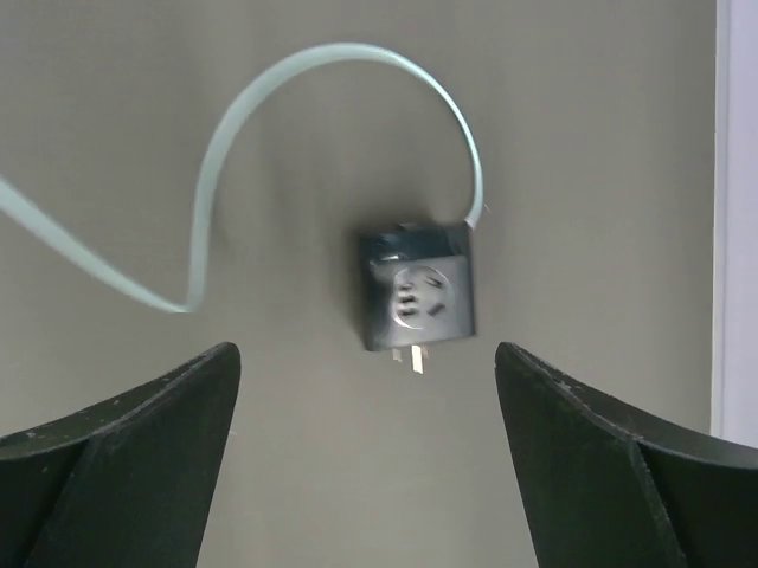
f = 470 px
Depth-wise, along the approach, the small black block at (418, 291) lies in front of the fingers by 2.8in.
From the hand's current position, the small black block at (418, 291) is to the right.
